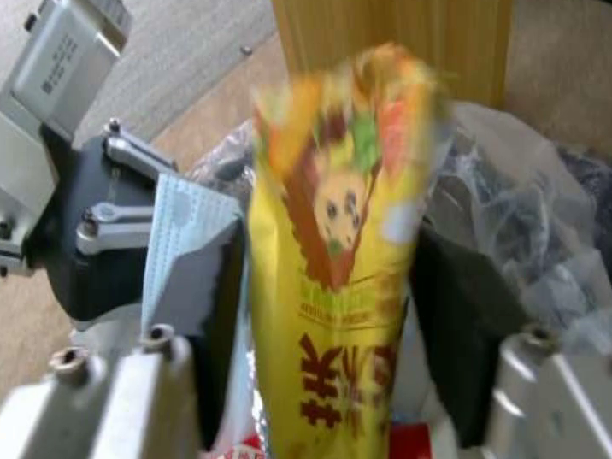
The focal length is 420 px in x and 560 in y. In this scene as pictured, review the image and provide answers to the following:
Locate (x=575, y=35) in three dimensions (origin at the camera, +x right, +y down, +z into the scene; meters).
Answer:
(0.498, -0.269, 0.791)

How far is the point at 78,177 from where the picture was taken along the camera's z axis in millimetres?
170

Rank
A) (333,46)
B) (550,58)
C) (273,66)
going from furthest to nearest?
(273,66)
(550,58)
(333,46)

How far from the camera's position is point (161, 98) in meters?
1.12

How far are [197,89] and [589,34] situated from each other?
865 mm

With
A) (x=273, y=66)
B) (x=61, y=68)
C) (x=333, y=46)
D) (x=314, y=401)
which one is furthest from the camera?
(x=273, y=66)

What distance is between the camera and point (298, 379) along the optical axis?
4.41 inches

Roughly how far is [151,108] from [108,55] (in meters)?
1.04

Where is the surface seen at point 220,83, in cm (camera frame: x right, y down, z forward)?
(-22.1, -28.1, 107.8)

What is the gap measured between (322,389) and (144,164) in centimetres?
12.4

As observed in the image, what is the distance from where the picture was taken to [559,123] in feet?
2.28

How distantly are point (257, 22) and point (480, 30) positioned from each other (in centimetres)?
72.4

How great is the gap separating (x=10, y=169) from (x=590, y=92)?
0.82 meters

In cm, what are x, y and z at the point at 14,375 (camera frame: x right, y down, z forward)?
(-55.0, 20.7, 75.3)

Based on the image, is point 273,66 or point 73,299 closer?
point 73,299

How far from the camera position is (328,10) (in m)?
0.45

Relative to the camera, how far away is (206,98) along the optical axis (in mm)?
1059

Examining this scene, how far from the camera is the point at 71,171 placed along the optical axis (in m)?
0.17

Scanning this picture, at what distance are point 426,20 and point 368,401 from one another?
1.704ft

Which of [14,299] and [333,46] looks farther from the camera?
[14,299]

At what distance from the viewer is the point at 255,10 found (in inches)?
48.73

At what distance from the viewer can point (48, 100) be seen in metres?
0.15

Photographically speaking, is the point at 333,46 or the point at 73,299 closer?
the point at 73,299
